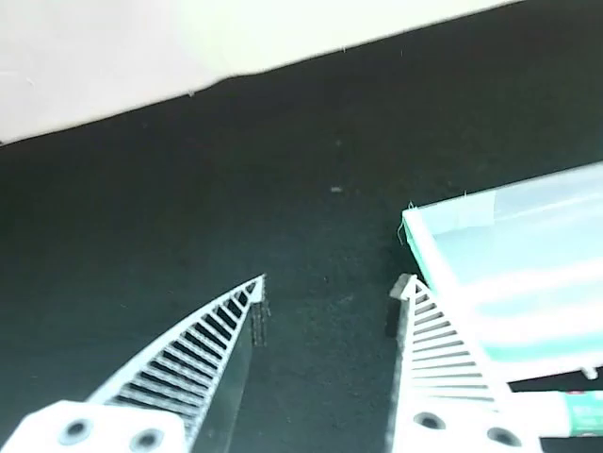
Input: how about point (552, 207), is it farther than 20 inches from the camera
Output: No.
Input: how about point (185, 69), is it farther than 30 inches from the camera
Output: No.
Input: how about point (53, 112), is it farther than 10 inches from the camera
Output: Yes.
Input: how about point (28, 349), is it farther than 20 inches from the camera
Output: No.
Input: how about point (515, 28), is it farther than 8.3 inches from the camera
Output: Yes.
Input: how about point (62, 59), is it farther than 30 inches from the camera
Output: No.
